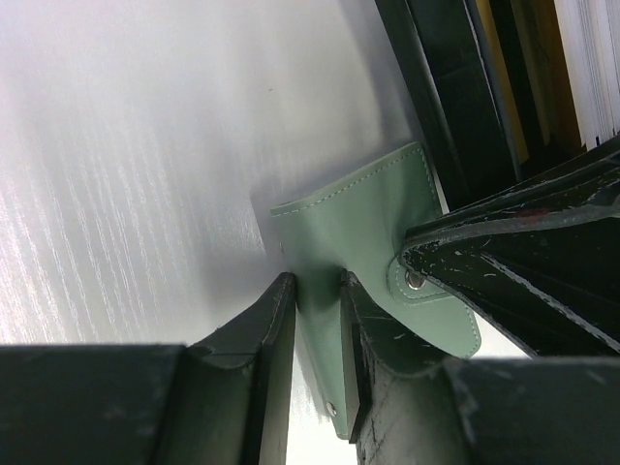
Looking at this photo, what's the depth of the sage-green card holder at pixel 359,218 in inches? Answer: 5.9 in
The surface at 570,267 and the surface at 369,231: which one is nearer to the camera? Answer: the surface at 570,267
How much distance separates the camera from the surface at 170,87 in inches? Answer: 4.9 in
Looking at this photo, is the surface at 494,385 or the surface at 440,229 farther from where the picture was taken? Answer: the surface at 440,229
How far is the surface at 494,385 from the surface at 170,87 in inches? Answer: 5.1 in
How far does the surface at 558,170 lie from the point of view of this shot in inches? Answer: 4.6 in
the depth at the surface at 585,47 in inches? Answer: 5.8 in
What's the as-the-crow-flies distance from the sage-green card holder at pixel 359,218 to the surface at 440,229 in inches? Answer: 1.2 in
